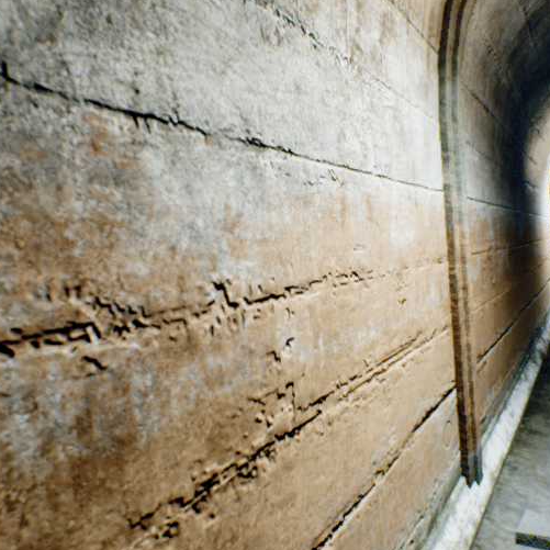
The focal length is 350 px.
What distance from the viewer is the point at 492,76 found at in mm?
2294

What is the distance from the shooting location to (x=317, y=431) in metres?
0.92

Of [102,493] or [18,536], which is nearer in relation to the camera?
[18,536]

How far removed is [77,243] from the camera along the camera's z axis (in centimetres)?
52

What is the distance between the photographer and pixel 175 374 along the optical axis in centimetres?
63

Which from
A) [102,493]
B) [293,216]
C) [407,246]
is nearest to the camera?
[102,493]

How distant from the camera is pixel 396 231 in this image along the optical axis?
1.28 m

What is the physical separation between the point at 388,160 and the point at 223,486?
3.63 feet

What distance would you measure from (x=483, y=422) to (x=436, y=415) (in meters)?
0.85

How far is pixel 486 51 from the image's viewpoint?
2.08 metres

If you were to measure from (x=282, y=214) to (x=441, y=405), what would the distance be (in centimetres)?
129

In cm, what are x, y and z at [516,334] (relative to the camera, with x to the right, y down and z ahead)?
(215, 52, 299)

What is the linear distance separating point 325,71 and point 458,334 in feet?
4.50

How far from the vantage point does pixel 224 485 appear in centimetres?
71

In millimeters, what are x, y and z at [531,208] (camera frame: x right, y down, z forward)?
(3112, -812, 3985)

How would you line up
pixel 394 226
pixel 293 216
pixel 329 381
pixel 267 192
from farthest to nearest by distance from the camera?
pixel 394 226
pixel 329 381
pixel 293 216
pixel 267 192

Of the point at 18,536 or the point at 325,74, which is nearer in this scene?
the point at 18,536

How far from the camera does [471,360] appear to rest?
5.73 feet

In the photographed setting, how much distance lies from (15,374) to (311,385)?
2.03 ft

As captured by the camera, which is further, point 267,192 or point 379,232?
point 379,232

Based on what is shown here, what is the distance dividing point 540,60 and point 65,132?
12.5 feet

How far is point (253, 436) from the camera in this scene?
0.76 meters

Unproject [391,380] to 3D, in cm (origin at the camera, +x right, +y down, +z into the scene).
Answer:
(41, 37, 123)
